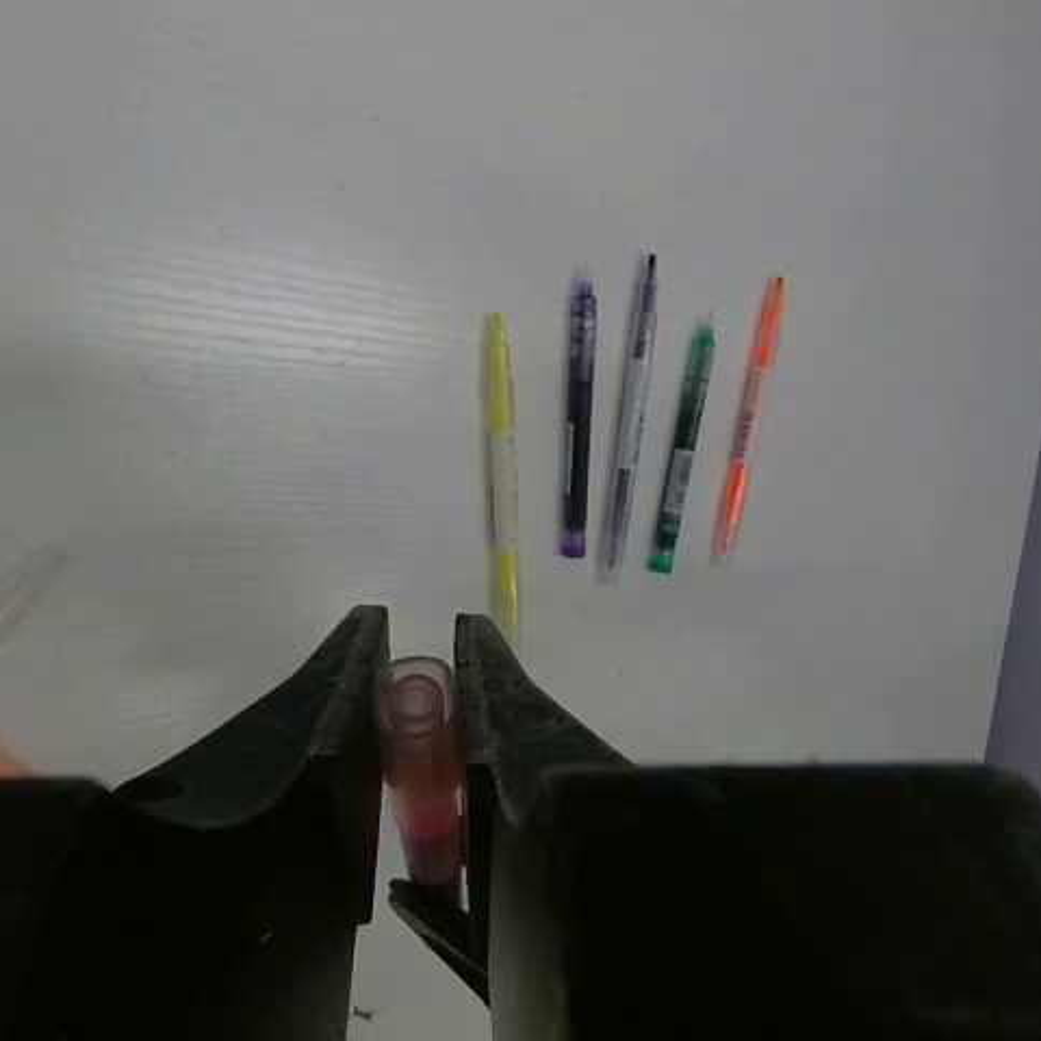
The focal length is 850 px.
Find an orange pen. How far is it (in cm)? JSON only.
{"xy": [768, 326], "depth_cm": 41.4}
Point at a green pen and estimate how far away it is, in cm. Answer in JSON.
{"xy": [701, 348], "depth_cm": 39.0}
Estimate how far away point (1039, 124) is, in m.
0.526
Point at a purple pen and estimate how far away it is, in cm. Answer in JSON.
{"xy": [586, 304], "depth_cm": 34.3}
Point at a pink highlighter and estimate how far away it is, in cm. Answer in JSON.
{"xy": [417, 727], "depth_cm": 12.8}
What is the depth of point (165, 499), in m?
0.271
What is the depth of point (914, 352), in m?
0.492
